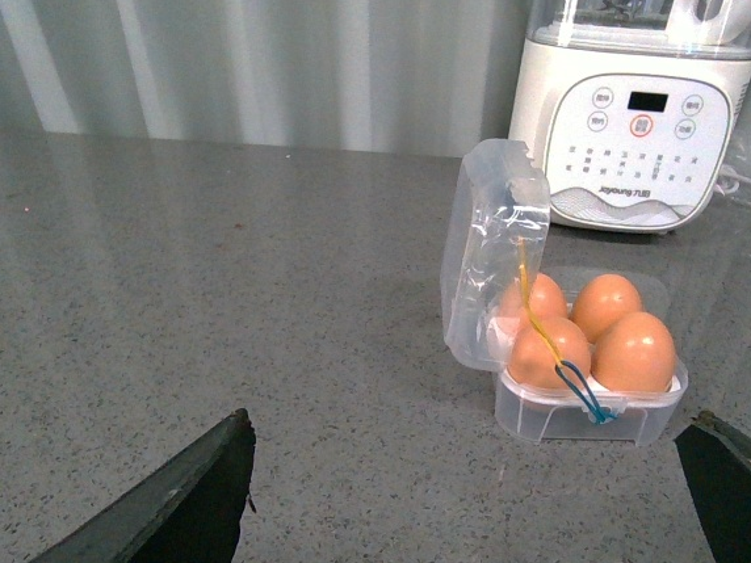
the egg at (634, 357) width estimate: 0.04 m
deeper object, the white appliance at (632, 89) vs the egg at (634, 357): the white appliance
